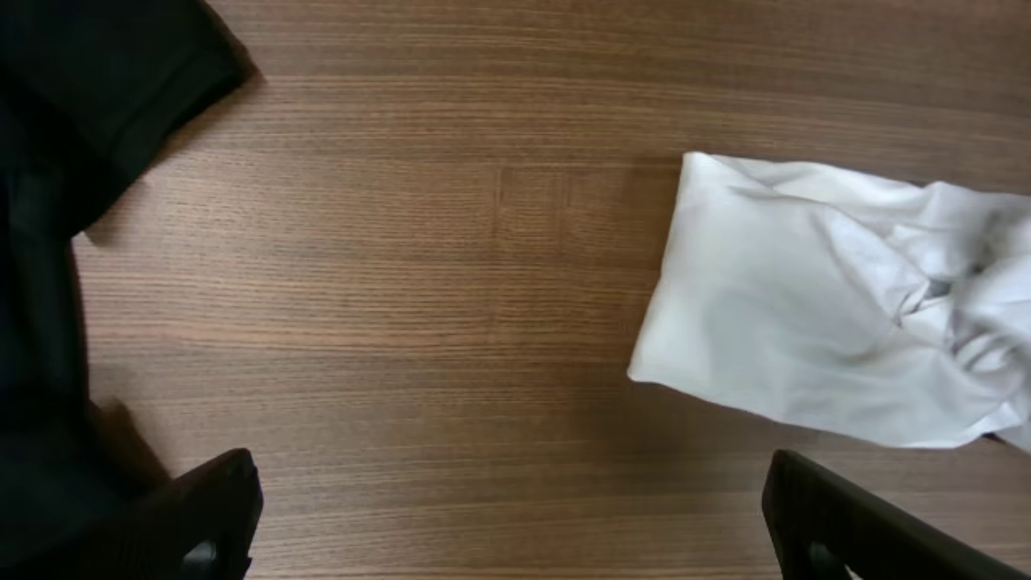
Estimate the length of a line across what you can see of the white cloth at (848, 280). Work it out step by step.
Physical span ≈ 14.4 cm
Endpoints: (823, 429), (867, 176)
Apparent span = √((867 − 823)² + (429 − 176)²) = 257 px
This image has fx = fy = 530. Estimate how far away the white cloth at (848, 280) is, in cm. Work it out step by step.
Depth = focal length × physical span / apparent span = 530 × 14.4 / 257 = 29.7 cm
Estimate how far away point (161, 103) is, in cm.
23.7
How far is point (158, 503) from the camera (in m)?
0.072
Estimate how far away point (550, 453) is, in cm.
29.0
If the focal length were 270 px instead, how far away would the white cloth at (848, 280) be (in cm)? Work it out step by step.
Depth = focal length × physical span / apparent span = 270 × 14.4 / 257 = 15.1 cm
